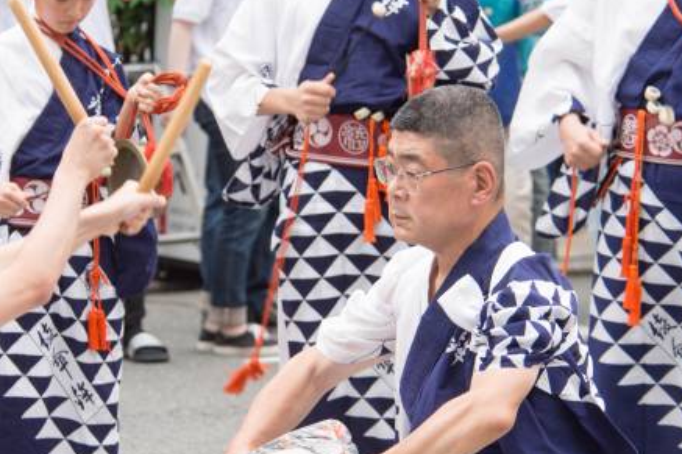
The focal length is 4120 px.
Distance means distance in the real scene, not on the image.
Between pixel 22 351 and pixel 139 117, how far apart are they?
0.66m

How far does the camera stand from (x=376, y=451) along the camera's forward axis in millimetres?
10712

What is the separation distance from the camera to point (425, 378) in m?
8.08

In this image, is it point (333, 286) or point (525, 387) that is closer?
point (525, 387)

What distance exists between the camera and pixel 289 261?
10.8 metres

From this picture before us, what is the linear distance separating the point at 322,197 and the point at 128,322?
5266 millimetres

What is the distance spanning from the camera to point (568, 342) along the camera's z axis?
311 inches

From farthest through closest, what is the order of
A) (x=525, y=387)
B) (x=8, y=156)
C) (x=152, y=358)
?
(x=152, y=358) → (x=8, y=156) → (x=525, y=387)

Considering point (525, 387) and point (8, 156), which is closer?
point (525, 387)

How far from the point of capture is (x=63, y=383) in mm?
10342

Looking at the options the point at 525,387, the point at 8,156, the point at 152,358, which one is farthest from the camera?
the point at 152,358

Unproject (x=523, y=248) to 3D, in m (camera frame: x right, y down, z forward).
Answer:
(0.35, 0.04, 8.04)

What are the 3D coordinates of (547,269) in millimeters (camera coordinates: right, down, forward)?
(397, 81, 7966)

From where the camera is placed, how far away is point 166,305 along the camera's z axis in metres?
17.8

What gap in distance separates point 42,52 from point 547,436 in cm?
164

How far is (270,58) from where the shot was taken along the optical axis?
11.0 m

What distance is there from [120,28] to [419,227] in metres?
12.9

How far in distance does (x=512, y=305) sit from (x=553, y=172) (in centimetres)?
960

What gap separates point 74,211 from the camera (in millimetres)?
7490

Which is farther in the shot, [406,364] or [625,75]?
[625,75]

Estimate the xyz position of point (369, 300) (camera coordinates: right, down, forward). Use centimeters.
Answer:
(6, 15, 838)

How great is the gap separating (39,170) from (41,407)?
595mm

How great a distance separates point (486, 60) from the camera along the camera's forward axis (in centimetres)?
1088
